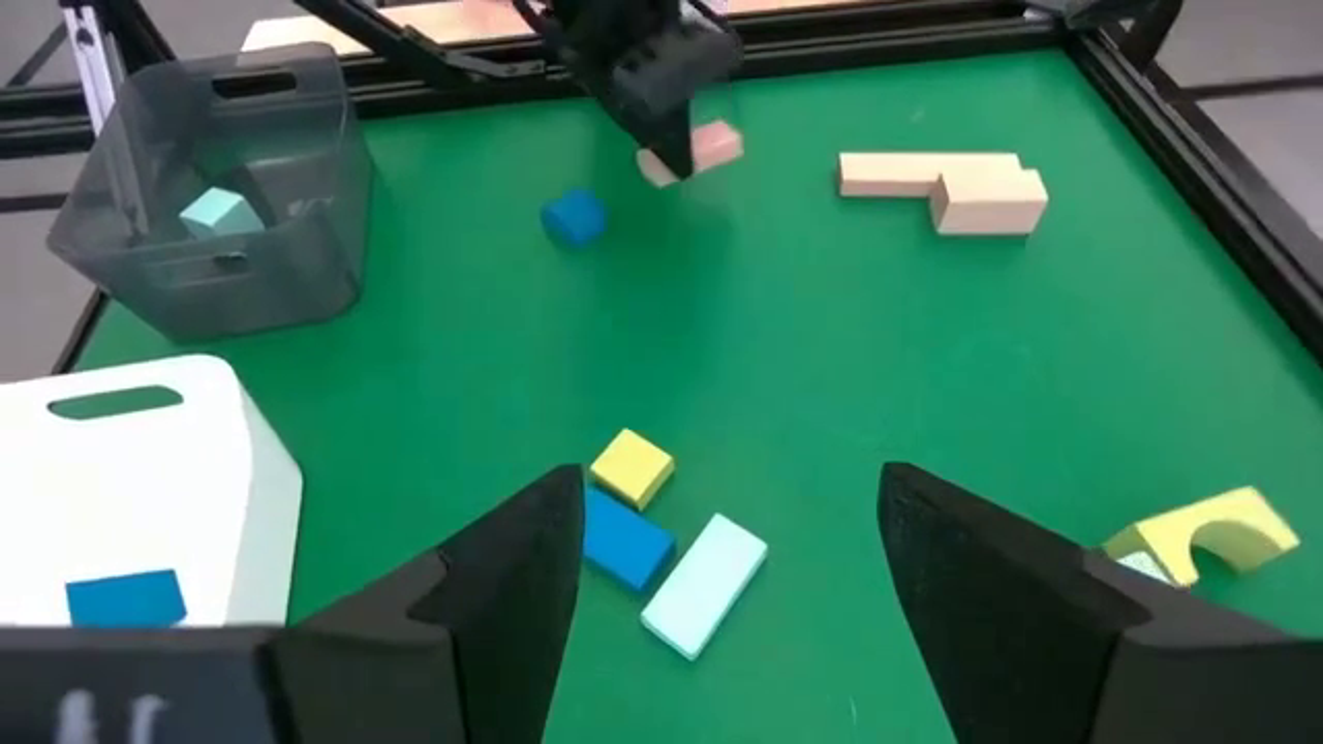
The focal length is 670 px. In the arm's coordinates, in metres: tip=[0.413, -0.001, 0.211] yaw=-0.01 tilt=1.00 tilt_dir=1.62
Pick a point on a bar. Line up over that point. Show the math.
Bar: pixel (703, 149)
Going straight down, the gripper lands at: (729, 720)
Offset right in the picture: about -0.001 m
Offset up in the picture: about 0.322 m
Picture right, in the arm's axes = (cos(yaw), sin(yaw)) = (cos(-0.01), sin(-0.01)) = (1.000, -0.010)
Picture up, in the arm's axes = (-sin(yaw), cos(yaw)) = (0.010, 1.000)
Move = offset right * picture right + offset up * picture up = -0.001 * (1.000, -0.010) + 0.322 * (0.010, 1.000) = (0.002, 0.322) m
Target = tip + move = (0.413, -0.001) + (0.002, 0.322) = (0.415, 0.321) m
Length of the move = sqrt(0.002^2 + 0.322^2) = 0.322 m
Lined up before moving (within 0.02 m)? 0.322 >= 0.02, so no
